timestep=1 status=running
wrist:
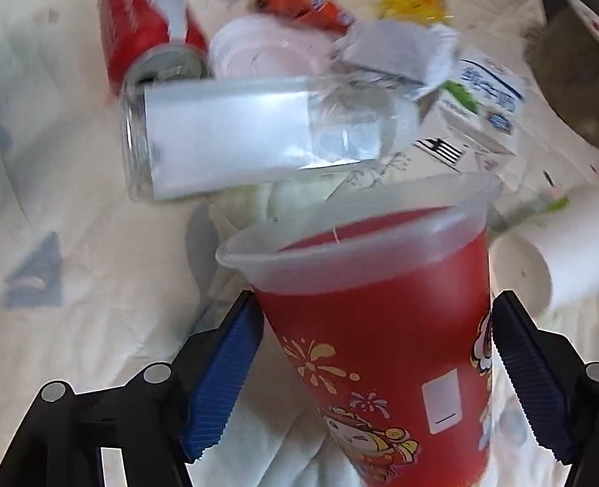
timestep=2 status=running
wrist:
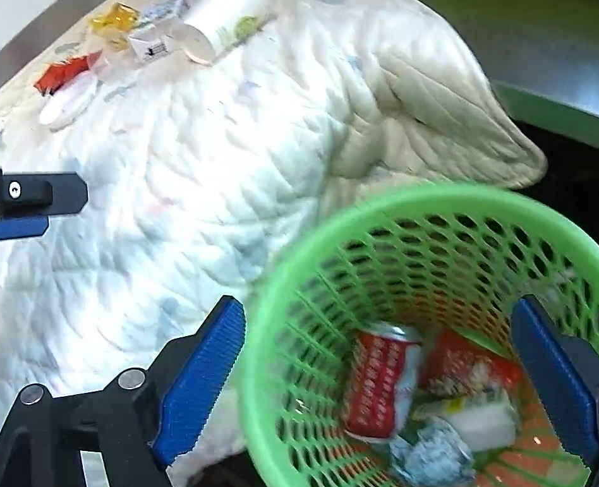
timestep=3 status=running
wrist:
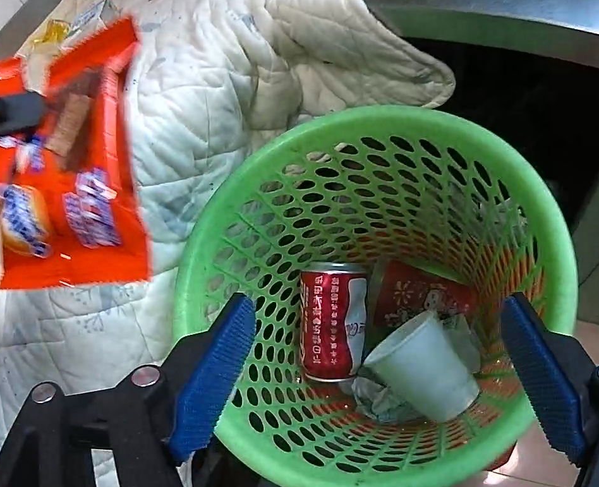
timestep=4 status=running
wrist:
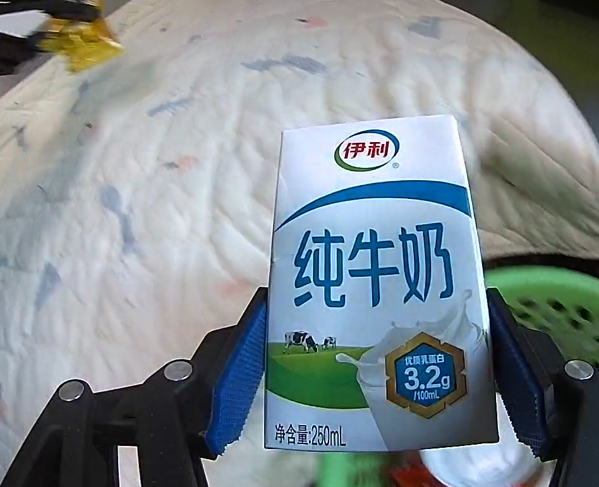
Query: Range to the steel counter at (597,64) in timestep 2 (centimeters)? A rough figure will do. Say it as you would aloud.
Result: Twenty-two centimetres
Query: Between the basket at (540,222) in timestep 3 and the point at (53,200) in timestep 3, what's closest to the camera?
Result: The point at (53,200) in timestep 3
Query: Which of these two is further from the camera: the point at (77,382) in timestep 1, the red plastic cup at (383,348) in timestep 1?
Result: The point at (77,382) in timestep 1
